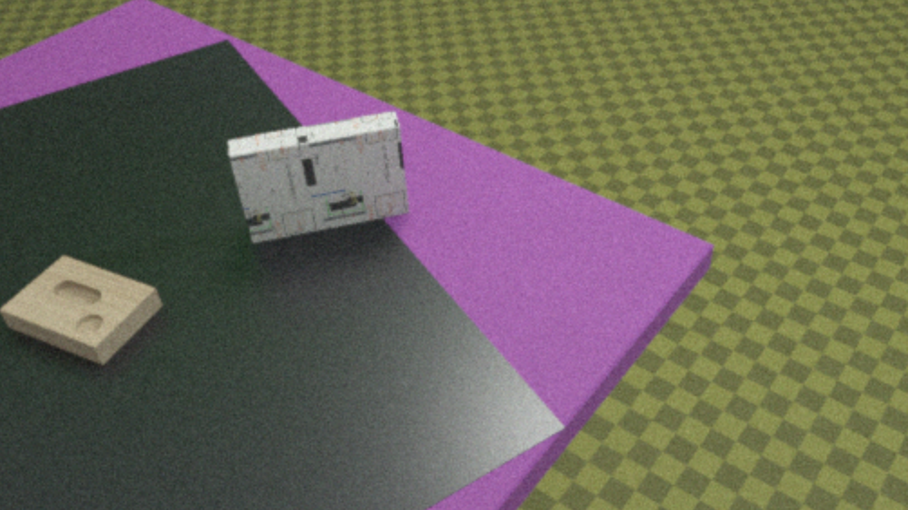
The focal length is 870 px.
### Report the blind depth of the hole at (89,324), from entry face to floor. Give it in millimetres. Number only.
4

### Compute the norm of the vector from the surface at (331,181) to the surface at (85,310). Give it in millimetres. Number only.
195

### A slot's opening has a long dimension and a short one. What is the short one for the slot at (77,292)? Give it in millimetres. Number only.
16

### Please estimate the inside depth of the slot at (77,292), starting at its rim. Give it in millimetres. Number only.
7

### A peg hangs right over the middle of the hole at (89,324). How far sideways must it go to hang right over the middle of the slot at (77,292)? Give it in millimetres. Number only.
36

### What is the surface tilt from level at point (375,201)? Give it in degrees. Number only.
90

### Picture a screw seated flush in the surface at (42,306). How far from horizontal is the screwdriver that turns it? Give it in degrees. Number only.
90

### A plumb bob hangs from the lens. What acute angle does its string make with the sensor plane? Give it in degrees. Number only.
43

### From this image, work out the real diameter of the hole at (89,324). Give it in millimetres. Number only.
19

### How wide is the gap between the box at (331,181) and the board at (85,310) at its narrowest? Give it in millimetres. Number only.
84

